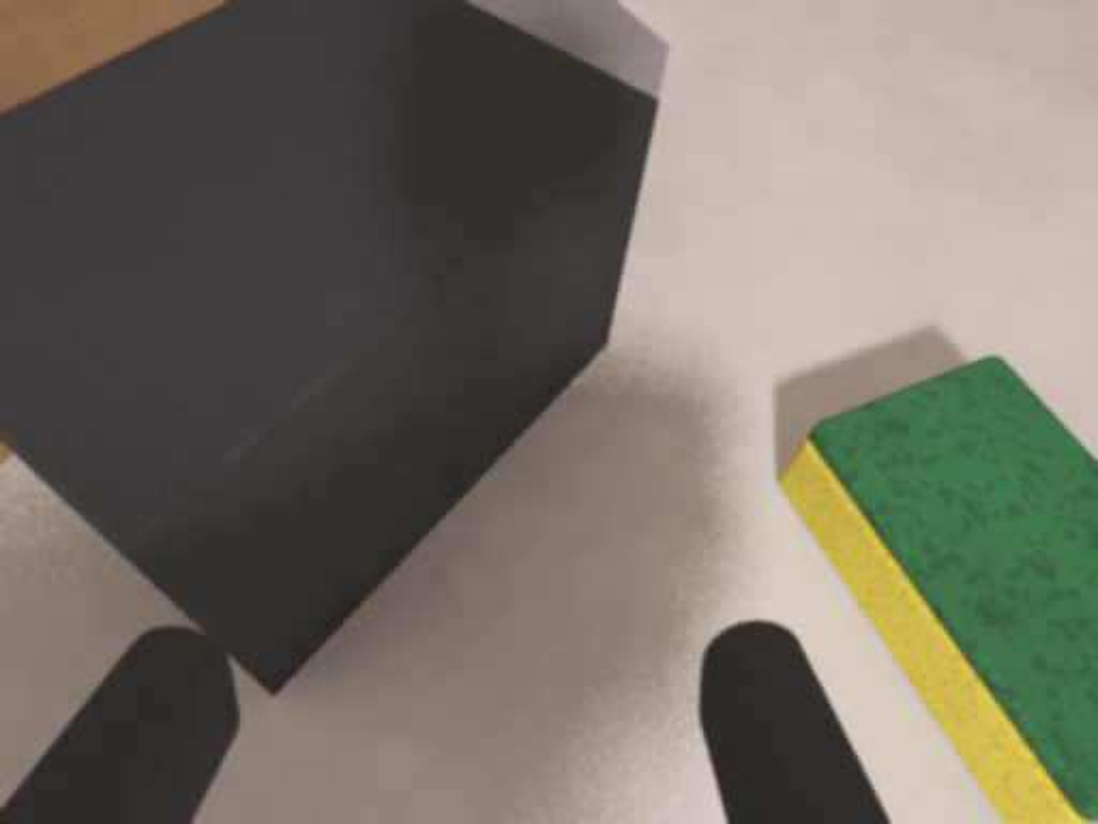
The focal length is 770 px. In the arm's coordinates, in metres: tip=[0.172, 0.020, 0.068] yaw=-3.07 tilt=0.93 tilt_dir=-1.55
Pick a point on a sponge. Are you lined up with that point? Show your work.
Sponge: at (974, 571)
Where the gripper would land, going straight down: (476, 780)
Error right in the image ≈ 0.112 m
Error up in the image ≈ 0.039 m
Image right, in the arm's axes = (cos(yaw), sin(yaw)) = (cos(-3.07), sin(-3.07)) = (-0.997, -0.072)
Image up, in the arm's axes = (-sin(yaw), cos(yaw)) = (0.072, -0.997)
Move = error right × image right + error up × image up = 0.112 × (-0.997, -0.072) + 0.039 × (0.072, -0.997) = (-0.109, -0.047) m
Goal = tip + move = (0.172, 0.020) + (-0.109, -0.047) = (0.063, -0.027) m
Distance to move = √((-0.109)² + (-0.047)²) = 0.119 m
Lined up (within 0.02 m)? 0.119 ≥ 0.02, so no
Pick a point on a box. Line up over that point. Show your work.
Box: at (303, 290)
Where the gripper would land, going straight down: (476, 780)
Error right in the image ≈ -0.031 m
Error up in the image ≈ 0.065 m
Image right, in the arm's axes = (cos(yaw), sin(yaw)) = (cos(-3.07), sin(-3.07)) = (-0.997, -0.072)
Image up, in the arm's axes = (-sin(yaw), cos(yaw)) = (0.072, -0.997)
Move = error right × image right + error up × image up = -0.031 × (-0.997, -0.072) + 0.065 × (0.072, -0.997) = (0.036, -0.063) m
Goal = tip + move = (0.172, 0.020) + (0.036, -0.063) = (0.208, -0.043) m
Distance to move = √(0.036² + (-0.063)²) = 0.073 m
Lined up already (within 0.02 m)? 0.073 ≥ 0.02, so no
